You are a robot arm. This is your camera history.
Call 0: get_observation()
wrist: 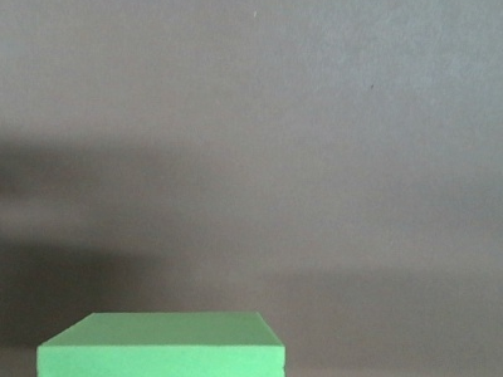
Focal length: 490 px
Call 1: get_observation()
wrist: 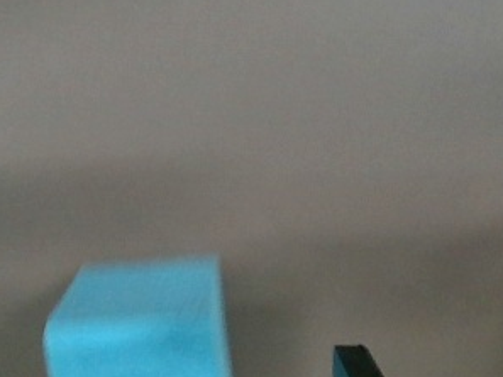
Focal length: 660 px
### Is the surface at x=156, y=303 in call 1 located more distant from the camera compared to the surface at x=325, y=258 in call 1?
no

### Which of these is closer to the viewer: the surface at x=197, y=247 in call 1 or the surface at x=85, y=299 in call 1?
the surface at x=85, y=299 in call 1

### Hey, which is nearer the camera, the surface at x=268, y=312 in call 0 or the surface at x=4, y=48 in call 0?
the surface at x=4, y=48 in call 0

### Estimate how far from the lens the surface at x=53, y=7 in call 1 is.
24.5 cm

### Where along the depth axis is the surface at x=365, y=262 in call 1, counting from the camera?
27.9 cm

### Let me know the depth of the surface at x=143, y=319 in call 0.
15.3 cm

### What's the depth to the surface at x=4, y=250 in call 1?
27.3 cm

